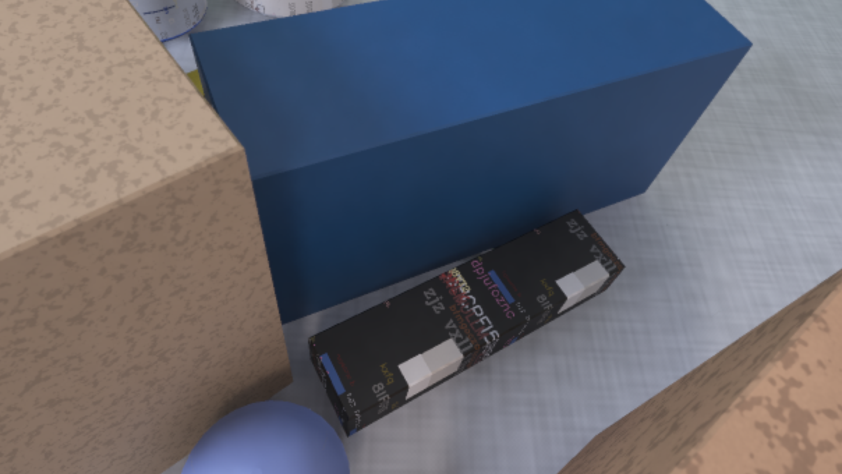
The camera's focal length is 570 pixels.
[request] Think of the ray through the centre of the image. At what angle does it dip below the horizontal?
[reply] ~58 deg
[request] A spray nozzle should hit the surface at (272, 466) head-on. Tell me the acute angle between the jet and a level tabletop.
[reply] ~81 deg
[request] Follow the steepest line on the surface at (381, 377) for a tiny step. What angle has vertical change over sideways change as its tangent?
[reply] ~0 deg
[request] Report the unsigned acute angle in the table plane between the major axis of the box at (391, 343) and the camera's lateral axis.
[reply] ~30 deg
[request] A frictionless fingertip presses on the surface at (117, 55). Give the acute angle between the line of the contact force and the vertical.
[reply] ~0 deg
